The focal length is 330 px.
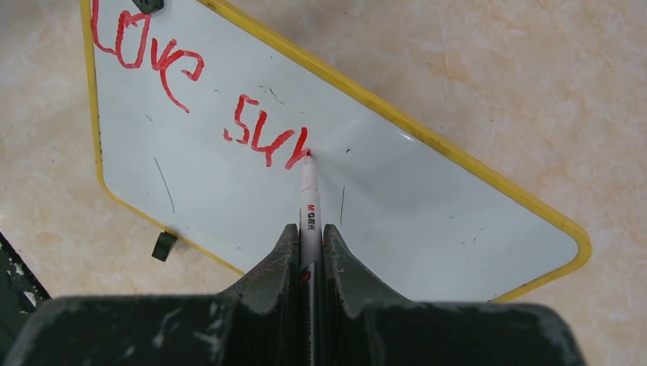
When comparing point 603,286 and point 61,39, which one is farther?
point 603,286

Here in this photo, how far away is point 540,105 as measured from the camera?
349 mm

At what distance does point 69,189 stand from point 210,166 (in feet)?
0.635

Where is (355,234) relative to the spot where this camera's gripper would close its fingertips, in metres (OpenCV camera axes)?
(0.025, 0.011, 0.065)

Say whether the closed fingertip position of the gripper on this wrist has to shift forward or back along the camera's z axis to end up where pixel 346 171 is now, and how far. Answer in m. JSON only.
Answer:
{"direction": "forward", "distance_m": 0.037}

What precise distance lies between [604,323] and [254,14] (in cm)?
49.2

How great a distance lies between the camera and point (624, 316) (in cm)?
35.4

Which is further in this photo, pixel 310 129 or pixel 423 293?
pixel 423 293

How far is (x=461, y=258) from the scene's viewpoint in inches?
7.66

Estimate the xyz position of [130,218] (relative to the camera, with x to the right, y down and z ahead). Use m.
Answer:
(-0.188, 0.032, 0.319)

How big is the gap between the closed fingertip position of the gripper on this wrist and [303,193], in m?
0.019

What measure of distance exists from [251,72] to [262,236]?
13.0 centimetres

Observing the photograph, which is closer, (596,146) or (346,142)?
(346,142)

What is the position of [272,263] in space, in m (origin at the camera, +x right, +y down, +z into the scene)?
(-0.015, 0.023, 0.097)

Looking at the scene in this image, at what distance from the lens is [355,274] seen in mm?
89

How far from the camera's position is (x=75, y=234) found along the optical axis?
1.035ft

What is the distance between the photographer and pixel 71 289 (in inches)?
12.41

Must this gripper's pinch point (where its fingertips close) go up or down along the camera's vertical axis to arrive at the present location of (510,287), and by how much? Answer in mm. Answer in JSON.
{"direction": "down", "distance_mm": 40}

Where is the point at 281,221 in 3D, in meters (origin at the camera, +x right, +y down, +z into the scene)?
(-0.030, 0.025, 0.234)

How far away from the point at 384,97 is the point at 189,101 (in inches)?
8.06

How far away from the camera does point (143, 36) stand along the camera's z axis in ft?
0.580

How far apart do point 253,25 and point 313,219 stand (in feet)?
0.306

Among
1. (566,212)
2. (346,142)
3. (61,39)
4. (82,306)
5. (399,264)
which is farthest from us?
(566,212)

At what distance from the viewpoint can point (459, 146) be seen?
1.123 ft

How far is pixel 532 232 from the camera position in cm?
16.6

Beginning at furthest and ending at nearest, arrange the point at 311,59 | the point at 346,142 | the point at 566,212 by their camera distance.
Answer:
the point at 566,212, the point at 346,142, the point at 311,59
